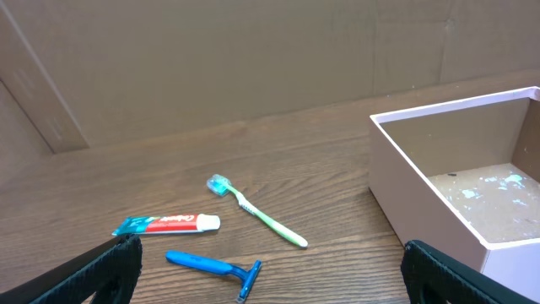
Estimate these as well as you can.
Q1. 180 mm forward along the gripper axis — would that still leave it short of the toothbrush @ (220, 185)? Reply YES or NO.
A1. YES.

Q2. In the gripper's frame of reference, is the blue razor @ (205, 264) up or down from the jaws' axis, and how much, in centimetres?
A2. Down by 15.7 cm.

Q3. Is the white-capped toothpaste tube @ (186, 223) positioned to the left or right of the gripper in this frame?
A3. Left.

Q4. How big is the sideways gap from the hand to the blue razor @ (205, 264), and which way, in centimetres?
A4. Left by 6.8 cm.

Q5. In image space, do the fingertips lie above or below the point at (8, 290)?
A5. Above.

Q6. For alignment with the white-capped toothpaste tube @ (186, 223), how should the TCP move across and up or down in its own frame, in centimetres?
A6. Left by 10.4 cm, down by 15.5 cm.

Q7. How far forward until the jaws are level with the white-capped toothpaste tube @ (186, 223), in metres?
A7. 0.194 m.

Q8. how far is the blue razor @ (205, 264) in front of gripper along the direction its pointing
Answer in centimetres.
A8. 13.2 cm.

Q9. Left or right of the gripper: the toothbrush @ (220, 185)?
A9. Left.

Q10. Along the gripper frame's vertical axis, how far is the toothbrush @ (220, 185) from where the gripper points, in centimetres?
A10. Down by 14.9 cm.

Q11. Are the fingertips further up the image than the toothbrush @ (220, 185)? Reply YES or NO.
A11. NO.

